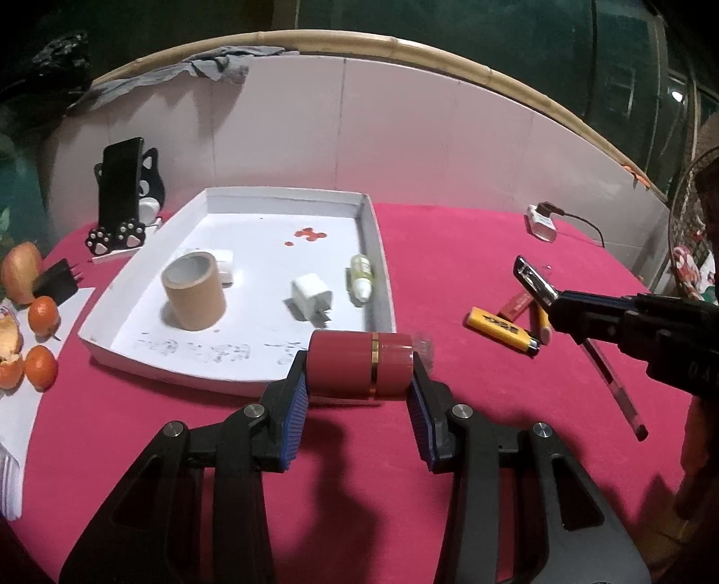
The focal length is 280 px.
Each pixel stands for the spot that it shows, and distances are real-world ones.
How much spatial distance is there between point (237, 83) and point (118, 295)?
311mm

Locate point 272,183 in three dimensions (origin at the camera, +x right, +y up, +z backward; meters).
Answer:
(-0.132, 0.175, -0.401)

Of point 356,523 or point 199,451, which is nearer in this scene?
point 199,451

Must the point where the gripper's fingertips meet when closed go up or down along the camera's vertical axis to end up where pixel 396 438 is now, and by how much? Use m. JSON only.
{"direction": "down", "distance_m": 0.060}

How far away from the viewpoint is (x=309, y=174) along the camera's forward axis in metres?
0.407

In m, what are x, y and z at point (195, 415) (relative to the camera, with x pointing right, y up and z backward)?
(-0.110, -0.083, -0.153)

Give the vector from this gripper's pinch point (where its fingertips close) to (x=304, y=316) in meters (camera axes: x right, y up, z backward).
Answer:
(-0.045, 0.015, -0.108)

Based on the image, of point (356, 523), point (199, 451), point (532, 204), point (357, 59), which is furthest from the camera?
point (532, 204)

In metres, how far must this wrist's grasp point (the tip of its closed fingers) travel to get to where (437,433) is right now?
0.065

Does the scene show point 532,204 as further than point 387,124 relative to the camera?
Yes

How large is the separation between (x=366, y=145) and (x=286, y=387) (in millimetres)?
408

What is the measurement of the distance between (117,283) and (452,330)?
0.322m

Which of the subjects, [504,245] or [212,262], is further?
[504,245]

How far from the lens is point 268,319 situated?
0.230 meters

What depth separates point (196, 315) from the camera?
7.81 inches

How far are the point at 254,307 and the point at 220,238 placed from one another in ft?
0.487

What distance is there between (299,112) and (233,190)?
0.154m

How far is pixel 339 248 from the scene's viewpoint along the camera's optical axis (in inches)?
13.13

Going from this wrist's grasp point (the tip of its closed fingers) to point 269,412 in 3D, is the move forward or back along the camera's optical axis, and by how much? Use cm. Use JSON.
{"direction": "back", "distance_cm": 5.3}

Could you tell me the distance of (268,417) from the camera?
0.076m

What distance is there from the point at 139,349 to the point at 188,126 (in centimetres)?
33.0

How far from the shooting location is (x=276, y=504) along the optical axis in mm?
120

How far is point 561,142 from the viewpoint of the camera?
43.9 cm

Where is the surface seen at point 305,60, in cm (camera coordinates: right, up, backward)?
(-7.3, 33.5, -28.9)

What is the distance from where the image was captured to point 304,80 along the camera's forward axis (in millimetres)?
309

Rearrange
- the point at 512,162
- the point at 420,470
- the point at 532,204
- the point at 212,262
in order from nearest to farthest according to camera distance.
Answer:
1. the point at 420,470
2. the point at 212,262
3. the point at 512,162
4. the point at 532,204

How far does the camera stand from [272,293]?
0.257 metres
